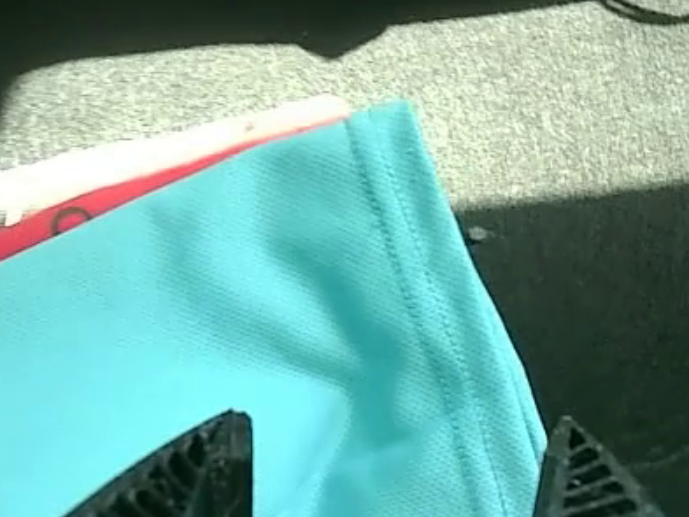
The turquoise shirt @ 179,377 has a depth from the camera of 20.3 centimetres.
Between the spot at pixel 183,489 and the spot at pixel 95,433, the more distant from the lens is the spot at pixel 95,433.
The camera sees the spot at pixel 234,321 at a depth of 21.0 centimetres.
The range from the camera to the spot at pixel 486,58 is 33.5 centimetres.
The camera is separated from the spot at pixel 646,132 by 34.6 centimetres.
